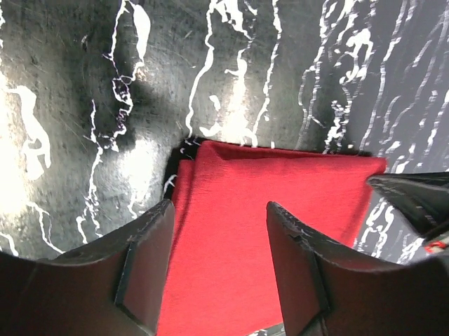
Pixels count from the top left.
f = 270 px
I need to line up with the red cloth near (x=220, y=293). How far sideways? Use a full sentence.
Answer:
The off-center distance of the red cloth from the gripper centerline is 0.3 centimeters left.
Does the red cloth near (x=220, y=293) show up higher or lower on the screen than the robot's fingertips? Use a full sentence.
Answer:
The red cloth near (x=220, y=293) is lower in the image.
